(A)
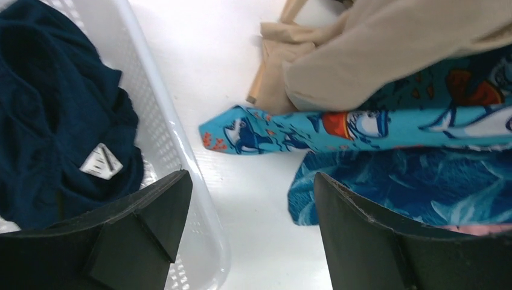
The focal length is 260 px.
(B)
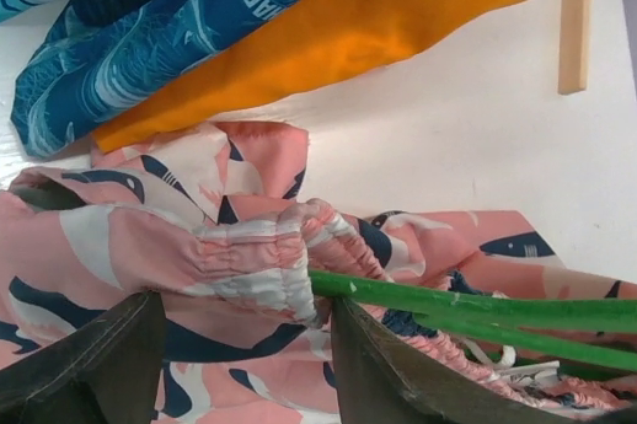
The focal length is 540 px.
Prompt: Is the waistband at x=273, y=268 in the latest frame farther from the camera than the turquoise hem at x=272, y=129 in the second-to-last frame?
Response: No.

